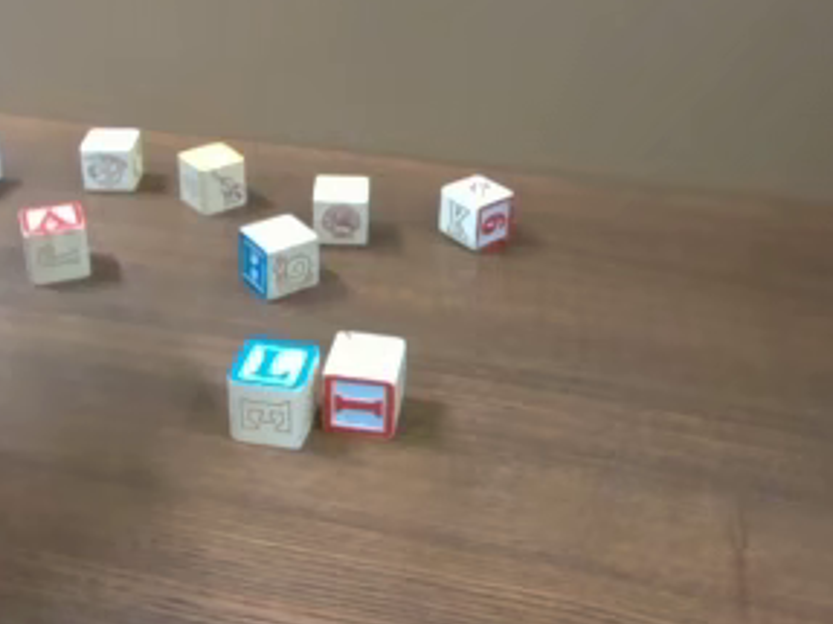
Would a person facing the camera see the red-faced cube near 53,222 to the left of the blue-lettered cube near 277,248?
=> no
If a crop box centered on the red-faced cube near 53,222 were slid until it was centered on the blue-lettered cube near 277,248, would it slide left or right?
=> right
